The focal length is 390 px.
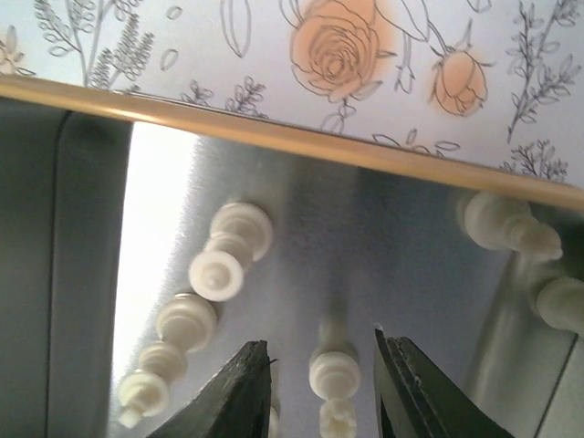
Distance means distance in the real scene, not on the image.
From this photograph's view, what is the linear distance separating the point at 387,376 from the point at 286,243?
57mm

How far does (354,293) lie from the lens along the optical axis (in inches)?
5.12

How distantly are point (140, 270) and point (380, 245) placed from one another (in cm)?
7.9

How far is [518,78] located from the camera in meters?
0.12

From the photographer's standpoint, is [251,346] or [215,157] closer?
[251,346]

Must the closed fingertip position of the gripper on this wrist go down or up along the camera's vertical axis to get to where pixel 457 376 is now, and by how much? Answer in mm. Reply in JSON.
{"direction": "down", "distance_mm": 22}

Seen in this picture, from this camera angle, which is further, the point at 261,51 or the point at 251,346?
the point at 261,51

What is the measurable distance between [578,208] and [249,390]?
2.80 inches

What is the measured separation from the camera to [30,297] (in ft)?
0.43

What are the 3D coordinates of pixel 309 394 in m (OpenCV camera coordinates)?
(0.007, 0.064, 0.141)

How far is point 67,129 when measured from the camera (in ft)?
0.40

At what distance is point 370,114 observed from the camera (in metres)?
0.12

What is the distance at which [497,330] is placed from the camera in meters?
0.13

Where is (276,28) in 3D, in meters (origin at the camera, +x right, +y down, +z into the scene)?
(-0.005, -0.057, 0.117)

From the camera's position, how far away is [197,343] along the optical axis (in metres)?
0.13

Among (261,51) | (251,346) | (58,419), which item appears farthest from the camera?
(58,419)

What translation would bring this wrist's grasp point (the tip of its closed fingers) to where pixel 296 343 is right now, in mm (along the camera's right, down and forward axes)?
(-8, 8, 41)

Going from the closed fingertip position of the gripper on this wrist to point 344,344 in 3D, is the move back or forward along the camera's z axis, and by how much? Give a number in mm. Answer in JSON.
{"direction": "forward", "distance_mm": 40}

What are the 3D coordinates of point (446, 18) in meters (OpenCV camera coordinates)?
(0.046, -0.060, 0.113)

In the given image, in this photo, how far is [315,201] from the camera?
124 millimetres

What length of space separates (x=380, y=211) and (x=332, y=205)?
0.01 m

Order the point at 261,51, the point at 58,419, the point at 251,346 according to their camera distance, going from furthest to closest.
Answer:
the point at 58,419 → the point at 261,51 → the point at 251,346

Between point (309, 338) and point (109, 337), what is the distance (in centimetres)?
6.9

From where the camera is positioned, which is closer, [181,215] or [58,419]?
[181,215]

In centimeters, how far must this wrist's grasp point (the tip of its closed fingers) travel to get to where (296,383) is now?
5.2

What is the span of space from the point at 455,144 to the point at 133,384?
0.11 meters

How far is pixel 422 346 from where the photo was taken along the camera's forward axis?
13.3 cm
